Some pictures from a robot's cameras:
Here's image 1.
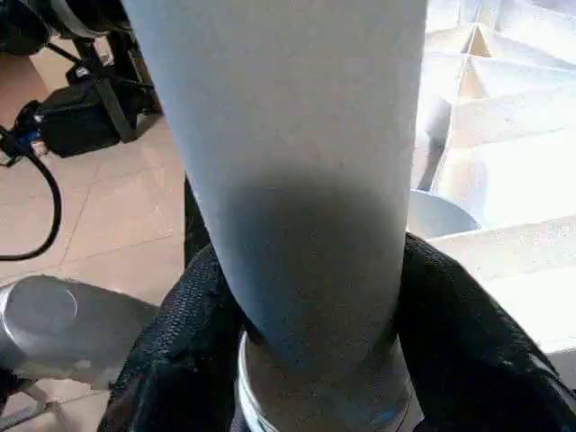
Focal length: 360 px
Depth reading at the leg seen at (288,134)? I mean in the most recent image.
About 52 mm
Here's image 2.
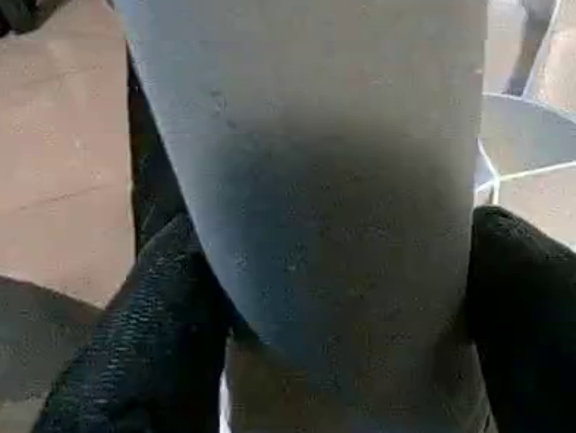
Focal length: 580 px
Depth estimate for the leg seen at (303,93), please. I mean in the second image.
About 63 mm
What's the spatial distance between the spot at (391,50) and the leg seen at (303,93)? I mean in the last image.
About 11 mm
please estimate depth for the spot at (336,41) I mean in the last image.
About 60 mm
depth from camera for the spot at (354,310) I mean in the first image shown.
About 73 mm
